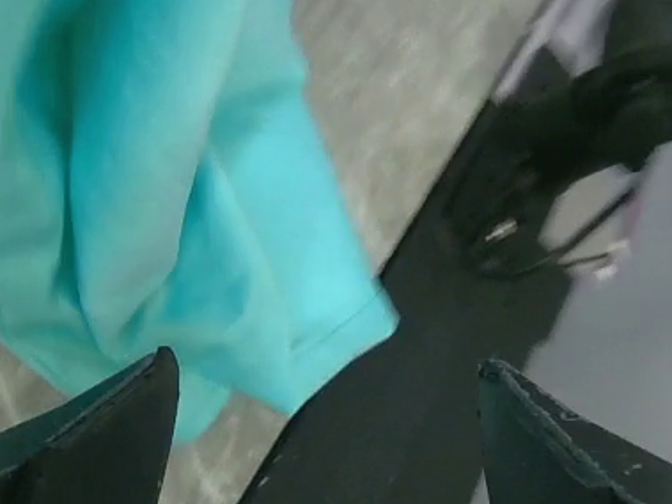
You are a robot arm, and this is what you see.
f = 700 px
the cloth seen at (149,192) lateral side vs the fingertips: left
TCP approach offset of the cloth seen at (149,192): 81mm
